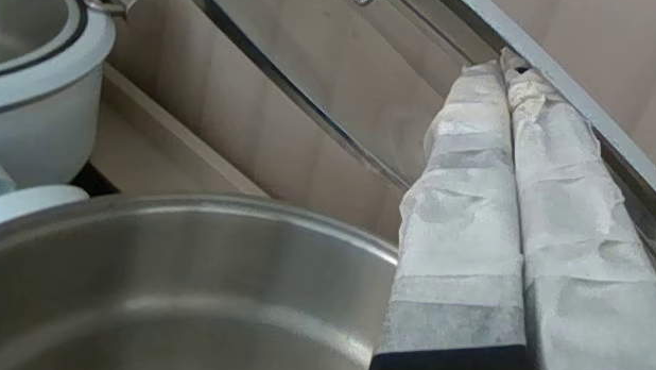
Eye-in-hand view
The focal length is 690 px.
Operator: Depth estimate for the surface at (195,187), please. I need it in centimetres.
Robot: That's 62.8 centimetres.
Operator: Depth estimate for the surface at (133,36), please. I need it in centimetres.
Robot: That's 72.9 centimetres.
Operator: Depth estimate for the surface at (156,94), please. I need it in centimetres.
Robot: That's 72.3 centimetres.
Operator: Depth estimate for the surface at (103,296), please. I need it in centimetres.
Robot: That's 43.5 centimetres.
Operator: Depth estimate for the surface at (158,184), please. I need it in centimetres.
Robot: That's 62.6 centimetres.
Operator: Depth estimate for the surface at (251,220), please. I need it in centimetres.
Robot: That's 44.3 centimetres.
